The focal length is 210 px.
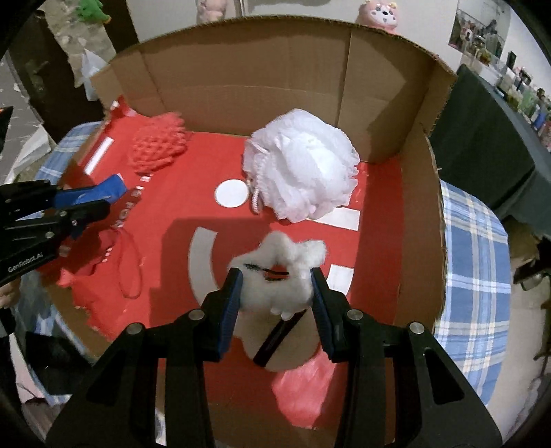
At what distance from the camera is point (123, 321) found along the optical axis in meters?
0.142

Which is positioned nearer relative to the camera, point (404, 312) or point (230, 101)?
point (404, 312)

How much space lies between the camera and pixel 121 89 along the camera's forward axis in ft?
0.633

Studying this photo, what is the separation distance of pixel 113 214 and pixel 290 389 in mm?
251

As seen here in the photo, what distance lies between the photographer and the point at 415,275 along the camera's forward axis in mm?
106

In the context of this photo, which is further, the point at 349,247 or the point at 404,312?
the point at 349,247

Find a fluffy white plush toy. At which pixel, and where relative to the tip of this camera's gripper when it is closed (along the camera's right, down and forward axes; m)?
(279,261), offset (0.002, -0.011, -0.003)

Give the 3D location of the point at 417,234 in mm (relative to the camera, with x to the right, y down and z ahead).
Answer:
(95, 10, 118)

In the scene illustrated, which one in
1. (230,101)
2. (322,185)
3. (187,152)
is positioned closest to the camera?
(322,185)

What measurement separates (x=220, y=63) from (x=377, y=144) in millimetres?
170

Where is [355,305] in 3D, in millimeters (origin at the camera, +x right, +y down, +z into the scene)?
(62, 65, 144)

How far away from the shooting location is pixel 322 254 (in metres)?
0.125

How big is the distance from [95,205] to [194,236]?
0.319ft

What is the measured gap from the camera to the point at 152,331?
6.3cm

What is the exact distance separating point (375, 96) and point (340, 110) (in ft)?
0.123

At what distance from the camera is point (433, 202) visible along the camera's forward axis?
104 millimetres

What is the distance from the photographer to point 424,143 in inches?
4.82

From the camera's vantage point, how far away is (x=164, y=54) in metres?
0.148
